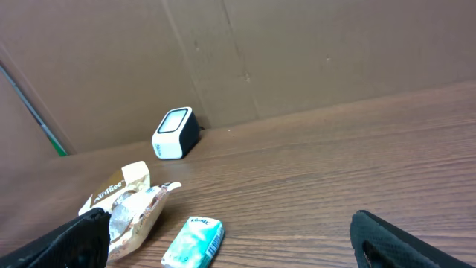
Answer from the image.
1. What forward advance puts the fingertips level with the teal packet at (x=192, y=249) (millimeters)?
136 millimeters
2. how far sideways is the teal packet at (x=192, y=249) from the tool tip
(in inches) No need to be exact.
left by 2 inches
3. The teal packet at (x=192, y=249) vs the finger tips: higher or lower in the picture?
lower
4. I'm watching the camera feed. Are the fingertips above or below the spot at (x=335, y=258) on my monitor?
above
